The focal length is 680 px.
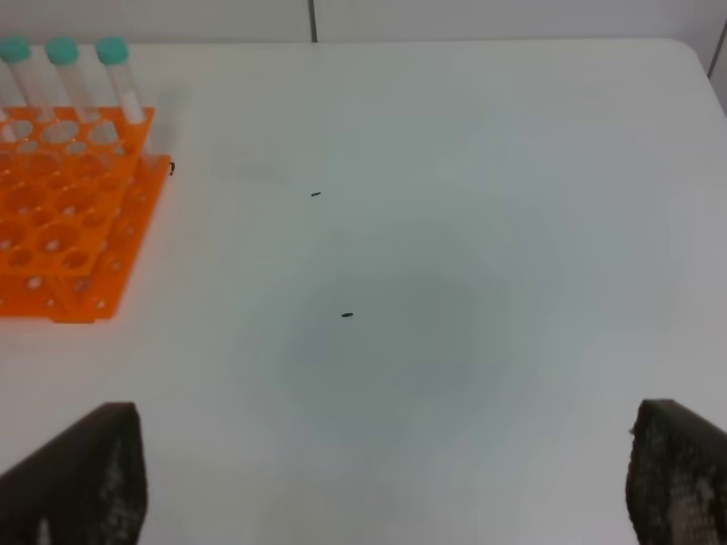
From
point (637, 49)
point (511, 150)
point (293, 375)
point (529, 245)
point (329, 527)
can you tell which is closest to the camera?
point (329, 527)

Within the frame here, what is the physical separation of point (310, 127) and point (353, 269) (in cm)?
17.2

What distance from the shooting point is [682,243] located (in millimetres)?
481

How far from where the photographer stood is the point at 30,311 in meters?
0.470

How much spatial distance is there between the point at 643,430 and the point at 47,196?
446 millimetres

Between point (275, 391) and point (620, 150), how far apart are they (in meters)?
0.336

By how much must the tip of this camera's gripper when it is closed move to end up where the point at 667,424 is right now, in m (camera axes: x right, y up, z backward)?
(0.043, 0.008, 0.012)

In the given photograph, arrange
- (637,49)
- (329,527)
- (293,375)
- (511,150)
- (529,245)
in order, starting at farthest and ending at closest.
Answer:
(637,49) > (511,150) > (529,245) > (293,375) > (329,527)

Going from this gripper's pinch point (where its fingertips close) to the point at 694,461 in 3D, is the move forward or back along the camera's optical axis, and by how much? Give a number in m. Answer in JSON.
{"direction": "back", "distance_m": 0.019}

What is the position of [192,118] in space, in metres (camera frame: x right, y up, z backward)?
(-0.151, 0.142, -0.616)

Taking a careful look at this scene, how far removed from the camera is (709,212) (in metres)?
0.499

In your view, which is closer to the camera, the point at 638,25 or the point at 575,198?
the point at 575,198

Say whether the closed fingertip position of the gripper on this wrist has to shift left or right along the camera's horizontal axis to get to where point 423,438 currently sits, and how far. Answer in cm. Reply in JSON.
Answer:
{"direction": "right", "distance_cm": 3.1}

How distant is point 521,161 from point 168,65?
1.185ft

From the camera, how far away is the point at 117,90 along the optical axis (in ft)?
1.605

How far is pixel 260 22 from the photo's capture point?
680 mm

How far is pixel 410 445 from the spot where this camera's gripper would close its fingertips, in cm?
28.3

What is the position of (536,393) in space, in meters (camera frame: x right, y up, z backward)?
(0.105, -0.070, -0.411)

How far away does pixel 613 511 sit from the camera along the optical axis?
36.2 cm

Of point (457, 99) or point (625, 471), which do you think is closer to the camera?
point (625, 471)

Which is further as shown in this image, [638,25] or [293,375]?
[638,25]

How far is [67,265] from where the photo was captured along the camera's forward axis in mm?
440

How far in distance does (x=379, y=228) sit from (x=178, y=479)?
226mm

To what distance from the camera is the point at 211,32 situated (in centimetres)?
69.4

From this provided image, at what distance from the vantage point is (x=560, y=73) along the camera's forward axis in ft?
2.048

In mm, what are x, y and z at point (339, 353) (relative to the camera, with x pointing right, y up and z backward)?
(-14, -49, -439)

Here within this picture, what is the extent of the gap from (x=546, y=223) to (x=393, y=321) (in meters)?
0.143
